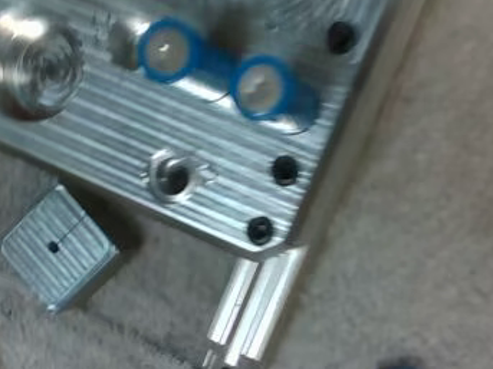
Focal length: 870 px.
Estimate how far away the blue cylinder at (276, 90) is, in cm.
24.2
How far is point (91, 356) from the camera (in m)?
0.382
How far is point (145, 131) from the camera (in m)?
0.305
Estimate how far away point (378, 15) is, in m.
0.282
